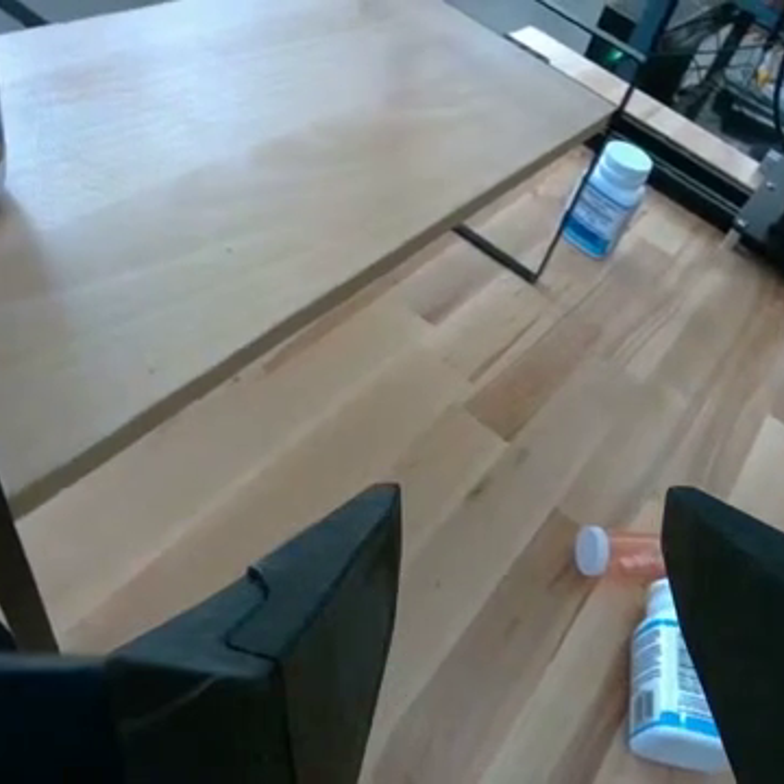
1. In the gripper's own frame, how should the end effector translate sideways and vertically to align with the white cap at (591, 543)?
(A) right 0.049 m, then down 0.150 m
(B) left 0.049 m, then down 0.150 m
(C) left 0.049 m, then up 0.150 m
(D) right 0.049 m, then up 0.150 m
(A) right 0.049 m, then down 0.150 m
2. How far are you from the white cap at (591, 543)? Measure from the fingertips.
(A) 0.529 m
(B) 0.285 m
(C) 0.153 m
(B) 0.285 m
